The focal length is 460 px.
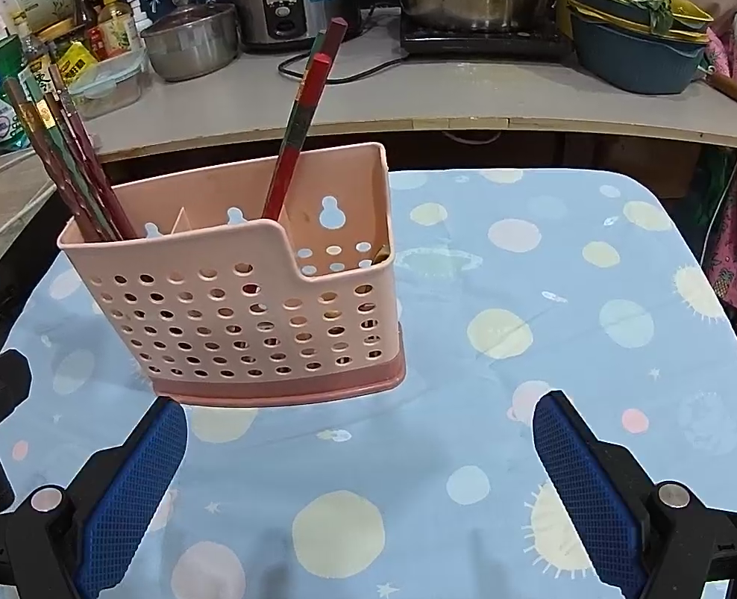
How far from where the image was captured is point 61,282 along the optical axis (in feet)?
1.384

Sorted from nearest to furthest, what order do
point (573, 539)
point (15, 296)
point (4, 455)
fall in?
point (573, 539)
point (4, 455)
point (15, 296)

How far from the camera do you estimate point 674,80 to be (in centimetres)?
52.1

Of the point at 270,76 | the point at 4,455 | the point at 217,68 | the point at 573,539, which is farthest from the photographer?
the point at 217,68

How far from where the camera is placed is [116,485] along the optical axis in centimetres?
7.7

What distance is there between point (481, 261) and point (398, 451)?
0.179 m

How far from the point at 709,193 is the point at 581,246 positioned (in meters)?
0.537

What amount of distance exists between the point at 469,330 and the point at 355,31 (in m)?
0.702

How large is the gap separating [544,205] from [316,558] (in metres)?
0.365

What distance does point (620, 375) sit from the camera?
0.283 meters

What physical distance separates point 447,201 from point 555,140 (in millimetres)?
279

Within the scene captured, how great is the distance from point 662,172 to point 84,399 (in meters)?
0.841

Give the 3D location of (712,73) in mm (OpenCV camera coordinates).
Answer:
(624, -395, 585)

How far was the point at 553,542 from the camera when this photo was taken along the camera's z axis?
217 mm

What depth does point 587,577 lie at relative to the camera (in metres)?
0.199

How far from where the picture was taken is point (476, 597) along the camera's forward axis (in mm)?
203

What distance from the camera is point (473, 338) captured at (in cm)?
32.3

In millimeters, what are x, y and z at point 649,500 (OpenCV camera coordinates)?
(53, 39, 70)

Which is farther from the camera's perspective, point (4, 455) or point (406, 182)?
point (406, 182)

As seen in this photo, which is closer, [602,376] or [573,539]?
[573,539]

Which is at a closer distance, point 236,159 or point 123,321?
point 123,321

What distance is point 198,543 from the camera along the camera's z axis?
0.237 meters

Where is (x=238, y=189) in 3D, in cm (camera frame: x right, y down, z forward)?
(-7.7, -6.4, 26.0)
